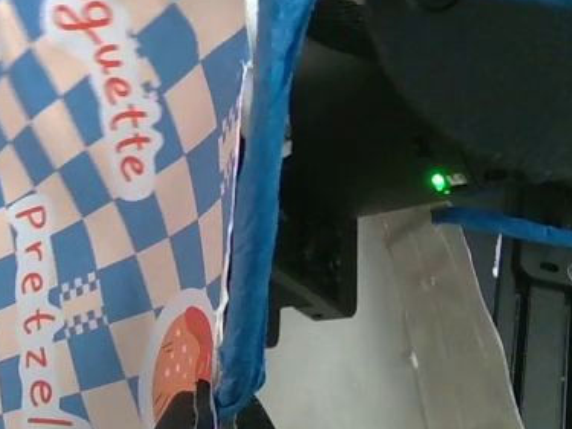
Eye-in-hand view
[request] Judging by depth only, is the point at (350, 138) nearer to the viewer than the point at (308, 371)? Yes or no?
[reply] yes
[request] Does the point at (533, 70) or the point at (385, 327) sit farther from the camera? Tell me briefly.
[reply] It would be the point at (385, 327).
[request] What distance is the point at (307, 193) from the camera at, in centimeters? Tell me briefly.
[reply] That's 17 cm.
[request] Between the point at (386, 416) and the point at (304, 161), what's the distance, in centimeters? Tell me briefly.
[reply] Estimated: 21 cm.
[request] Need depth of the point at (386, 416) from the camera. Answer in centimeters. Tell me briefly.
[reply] 33 cm from the camera.
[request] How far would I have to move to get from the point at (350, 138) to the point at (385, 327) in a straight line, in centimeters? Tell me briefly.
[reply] Straight line: 20 cm.
